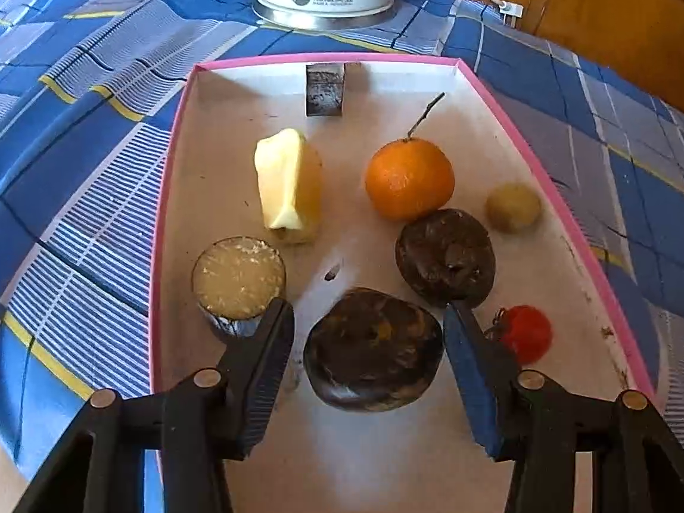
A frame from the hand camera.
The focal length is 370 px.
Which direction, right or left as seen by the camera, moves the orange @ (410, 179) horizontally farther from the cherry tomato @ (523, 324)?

left

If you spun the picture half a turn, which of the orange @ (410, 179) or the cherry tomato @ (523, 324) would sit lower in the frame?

the orange

